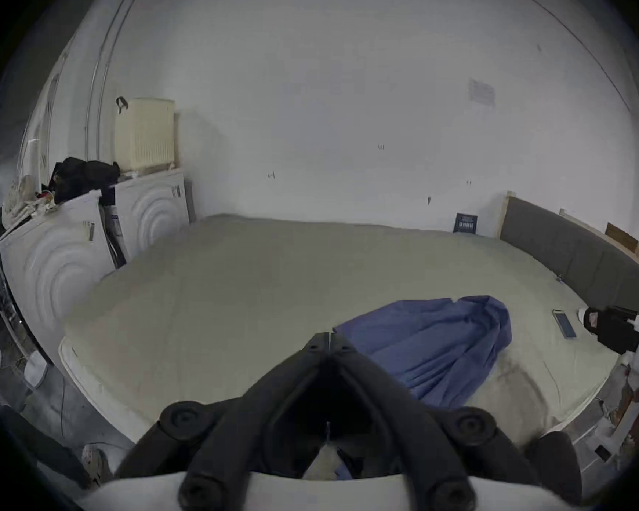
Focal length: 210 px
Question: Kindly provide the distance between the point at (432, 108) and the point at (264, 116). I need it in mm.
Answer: Roughly 991 mm.

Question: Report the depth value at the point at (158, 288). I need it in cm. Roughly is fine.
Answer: About 54 cm from the camera.

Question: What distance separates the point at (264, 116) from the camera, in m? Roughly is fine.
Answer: Estimated at 1.03 m.

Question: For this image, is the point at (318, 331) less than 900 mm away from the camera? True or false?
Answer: True

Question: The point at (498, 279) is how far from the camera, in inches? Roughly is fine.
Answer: Somewhere near 24 in.

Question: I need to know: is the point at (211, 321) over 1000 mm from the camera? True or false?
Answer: False

